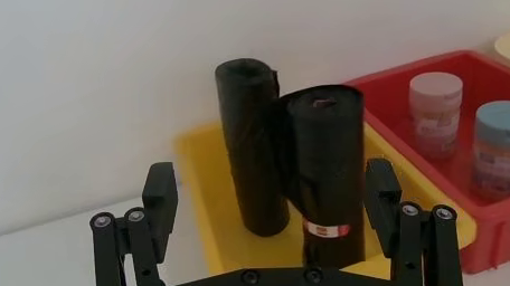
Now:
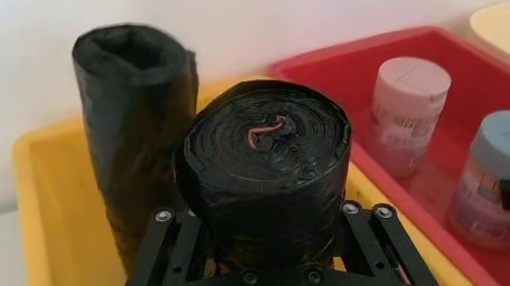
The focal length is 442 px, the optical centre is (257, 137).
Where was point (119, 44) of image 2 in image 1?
[237, 67]
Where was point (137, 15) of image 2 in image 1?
[244, 57]
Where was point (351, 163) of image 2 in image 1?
[383, 139]
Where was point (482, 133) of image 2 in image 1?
[476, 115]
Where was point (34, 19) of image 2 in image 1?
[187, 64]
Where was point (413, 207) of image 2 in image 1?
[420, 161]
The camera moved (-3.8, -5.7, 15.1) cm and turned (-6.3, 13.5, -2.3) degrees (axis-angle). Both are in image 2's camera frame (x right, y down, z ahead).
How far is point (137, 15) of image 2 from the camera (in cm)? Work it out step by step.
In image 1: (244, 57)
Lens distortion: small
Corrected for the turn = (244, 57) rotated by (6.3, -13.5, 2.3) degrees = (140, -1)
Disparity in y = -1 - 15 = -16 px
Pixels from centre = -1 - 137 = -138 px
Depth = (focal length × move down - pixels from centre × move ahead) / disparity = (442 × (-5.7) - (-138) × 15.1) / (-16) = (-2519.4 - (-2083.8)) / (-16) = -435.6 / (-16) = 27.2 cm
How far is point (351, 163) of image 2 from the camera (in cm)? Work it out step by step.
In image 1: (383, 139)
Lens distortion: small
Corrected for the turn = (383, 139) rotated by (6.3, -13.5, 2.3) degrees = (277, 94)
Disparity in x = 277 - 351 = -74 px
Pixels from centre = 277 - 257 = 20 px
Depth = (focal length × move right - pixels from centre × move ahead) / disparity = (442 × (-3.8) - 20 × 15.1) / (-74) = (-1679.6 - 302) / (-74) = -1981.6 / (-74) = 26.8 cm
